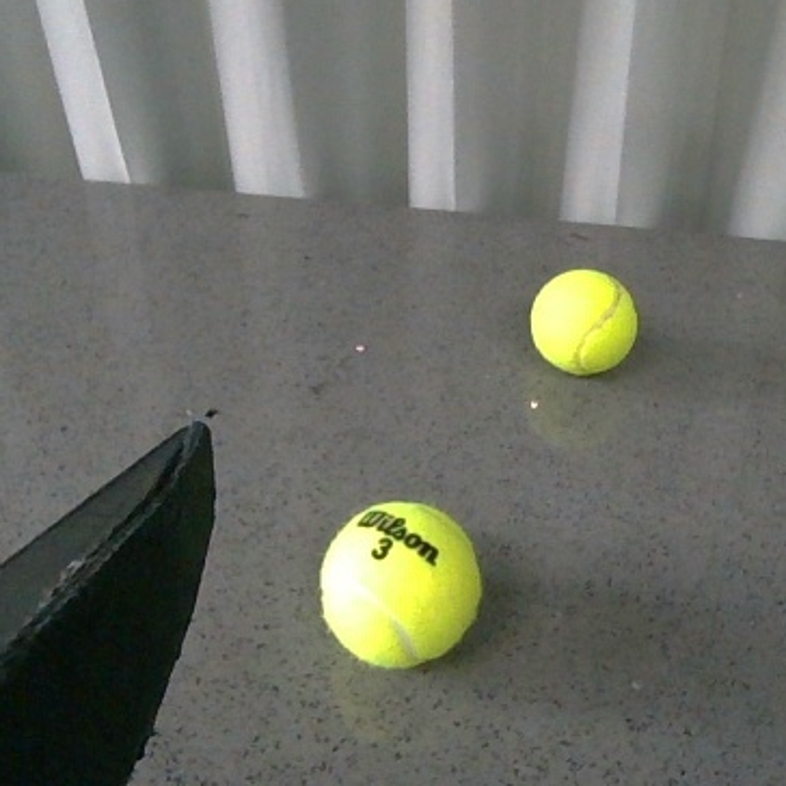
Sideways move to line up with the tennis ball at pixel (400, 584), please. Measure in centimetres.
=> Something like 4.1 centimetres left.
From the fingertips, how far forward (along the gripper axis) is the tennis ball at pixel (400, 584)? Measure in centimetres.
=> Estimated 16.3 centimetres.
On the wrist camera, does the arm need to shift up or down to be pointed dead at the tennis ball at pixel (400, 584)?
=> Shift down, then it points at the tennis ball at pixel (400, 584).
